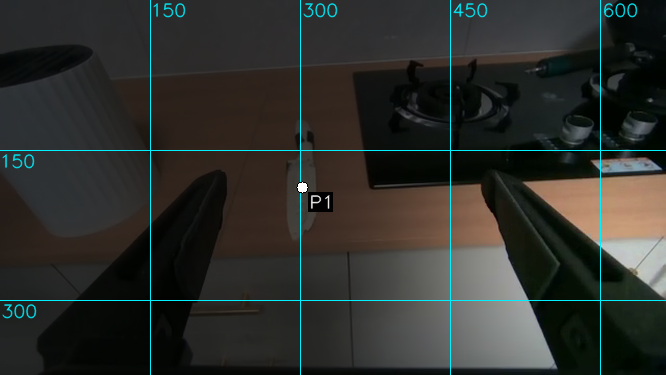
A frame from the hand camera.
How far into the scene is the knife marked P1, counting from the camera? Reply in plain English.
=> About 43.9 cm from the camera.
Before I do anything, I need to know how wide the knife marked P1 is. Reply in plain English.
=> Probably around 3.9 cm.
